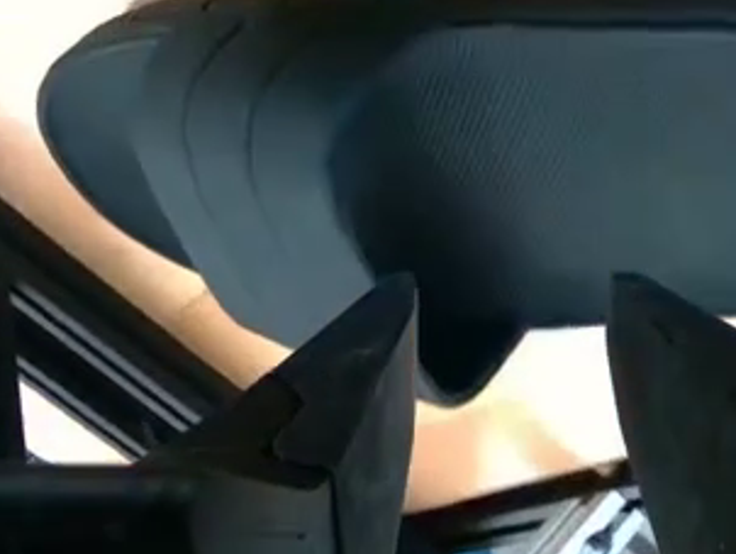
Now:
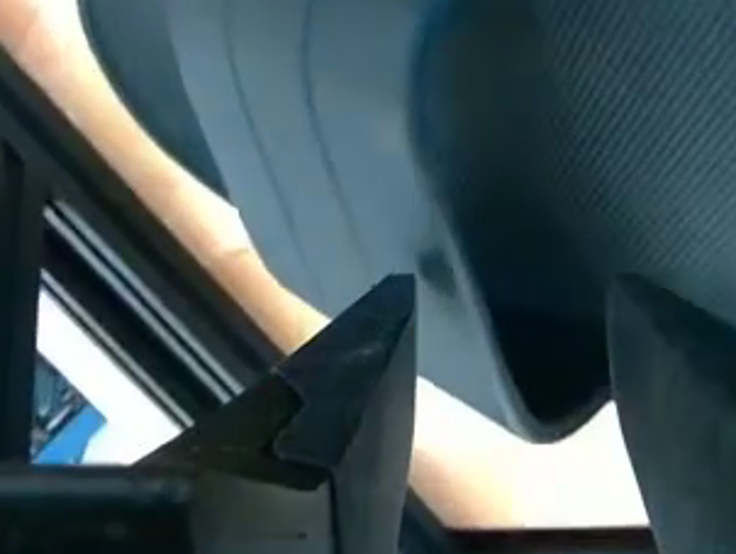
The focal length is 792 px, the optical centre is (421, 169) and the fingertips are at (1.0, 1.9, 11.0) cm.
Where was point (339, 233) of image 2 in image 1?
[281, 279]
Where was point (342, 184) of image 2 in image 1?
[280, 243]
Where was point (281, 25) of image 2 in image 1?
[221, 136]
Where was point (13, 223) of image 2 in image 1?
out of view
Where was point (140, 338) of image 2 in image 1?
[105, 392]
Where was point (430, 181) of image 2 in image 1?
[351, 239]
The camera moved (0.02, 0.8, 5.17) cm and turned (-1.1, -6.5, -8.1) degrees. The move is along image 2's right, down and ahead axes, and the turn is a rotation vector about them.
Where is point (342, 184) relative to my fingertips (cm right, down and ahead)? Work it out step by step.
Same point in image 1: (280, 243)
Lens distortion: small
Without the rotation = (280, 243) rotated by (1.1, 6.5, 8.1) degrees = (363, 213)
Disparity in y = 213 - 184 = 29 px
Pixels from centre = 213 - 169 = 44 px
Depth = (focal length × move down - pixels from centre × move ahead) / disparity = (792 × 0.8 - 44 × 5.17) / 29 = (633.6 - 227.48) / 29 = 406.12 / 29 = 14.0 cm
Right of the camera = (x - centre x) × depth / focal length = (342 - 421) × 14.0 / 792 = -1.4 cm
Down from the camera = (y - centre y) × depth / focal length = (184 - 169) × 14.0 / 792 = 0.3 cm
Offset = (right, down, depth) - fingertips = (-1.4, 0.3, 14.0) - (1.0, 1.9, 11.0) = (-2.4, -1.6, 3.0) cm
Is that point where the fingertips would close? no
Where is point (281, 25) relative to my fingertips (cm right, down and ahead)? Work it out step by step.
Same point in image 1: (221, 136)
Lens distortion: small
Without the rotation = (221, 136) rotated by (1.1, 6.5, 8.1) degrees = (321, 101)
Disparity in y = 101 - 25 = 76 px
Pixels from centre = 101 - 169 = -68 px
Depth = (focal length × move down - pixels from centre × move ahead) / disparity = (792 × 0.8 - (-68) × 5.17) / 76 = (633.6 - (-351.56)) / 76 = 985.16 / 76 = 13.0 cm
Right of the camera = (x - centre x) × depth / focal length = (281 - 421) × 13.0 / 792 = -2.3 cm
Down from the camera = (y - centre y) × depth / focal length = (25 - 169) × 13.0 / 792 = -2.4 cm
Offset = (right, down, depth) - fingertips = (-2.3, -2.4, 13.0) - (1.0, 1.9, 11.0) = (-3.3, -4.3, 2.0) cm
Is that point where the fingertips would close? no
